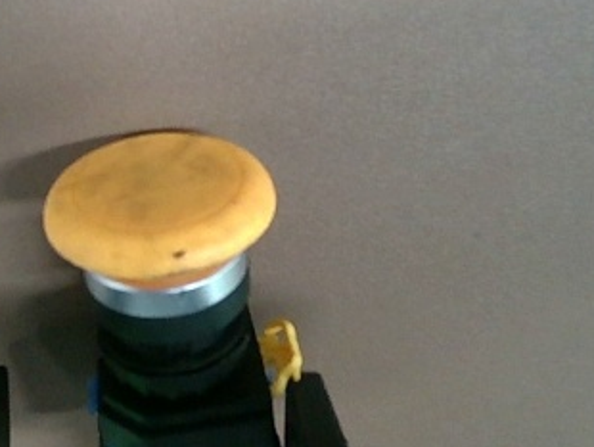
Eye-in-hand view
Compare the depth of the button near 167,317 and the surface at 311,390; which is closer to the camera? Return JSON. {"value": "button near 167,317"}
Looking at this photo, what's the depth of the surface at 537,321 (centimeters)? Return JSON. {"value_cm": 18.2}
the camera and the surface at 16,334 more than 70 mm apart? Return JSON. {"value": true}
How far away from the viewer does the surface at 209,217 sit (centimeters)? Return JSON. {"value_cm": 11.6}
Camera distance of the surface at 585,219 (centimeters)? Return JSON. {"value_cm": 17.0}
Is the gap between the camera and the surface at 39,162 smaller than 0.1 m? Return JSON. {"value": false}
